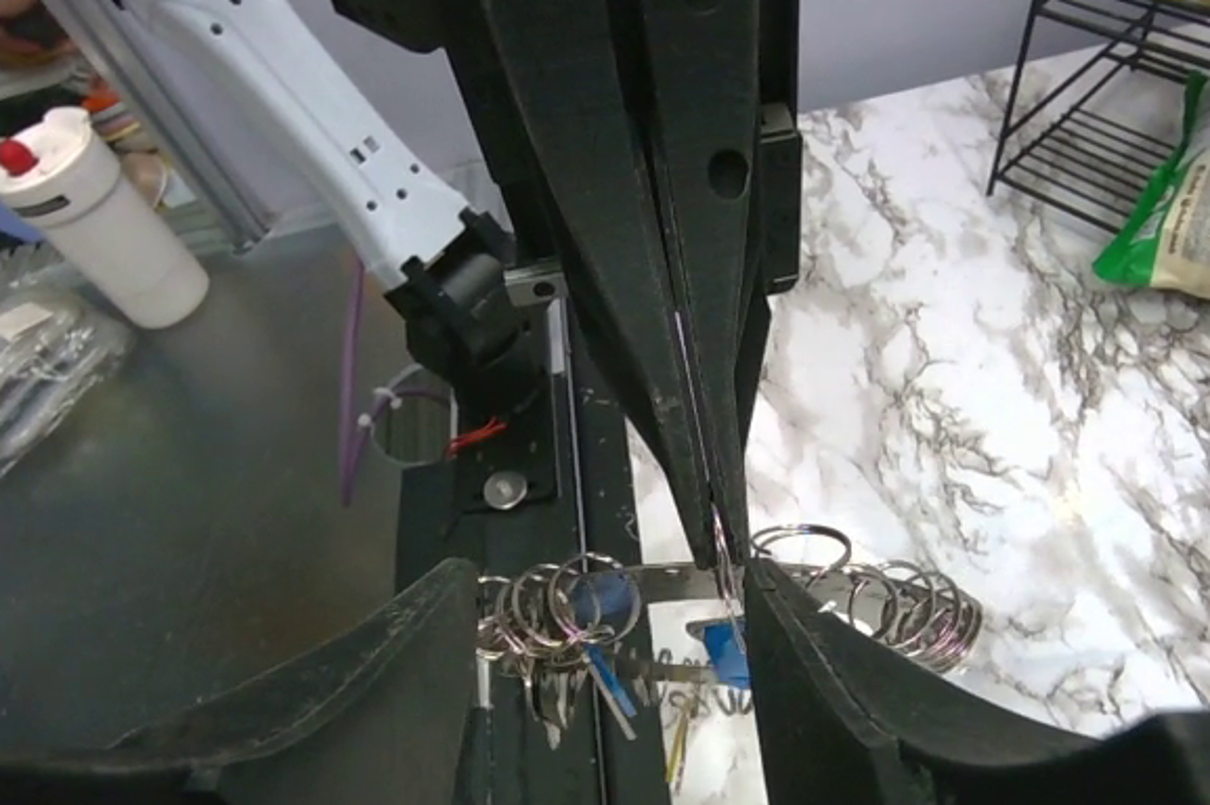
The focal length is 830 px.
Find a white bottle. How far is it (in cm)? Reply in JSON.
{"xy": [55, 175], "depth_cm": 59.5}
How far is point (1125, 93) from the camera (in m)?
0.66
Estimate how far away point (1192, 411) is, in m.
0.50
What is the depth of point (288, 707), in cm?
8.3
